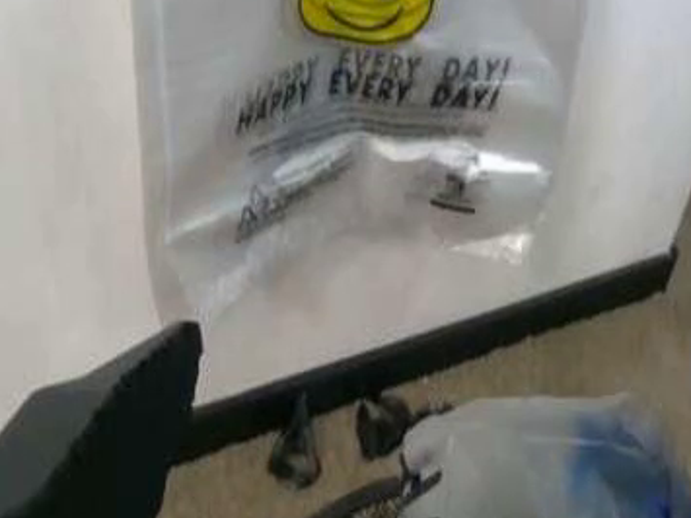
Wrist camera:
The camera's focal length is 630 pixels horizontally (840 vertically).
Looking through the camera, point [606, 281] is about 803 millimeters away.
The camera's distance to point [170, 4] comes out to 371 millimeters.
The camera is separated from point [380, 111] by 506 millimeters.
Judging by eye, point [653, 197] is 763 millimeters from the camera.
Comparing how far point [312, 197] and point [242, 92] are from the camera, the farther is point [312, 197].
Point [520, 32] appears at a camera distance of 471 millimeters.
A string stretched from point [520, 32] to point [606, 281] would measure 420 millimeters.
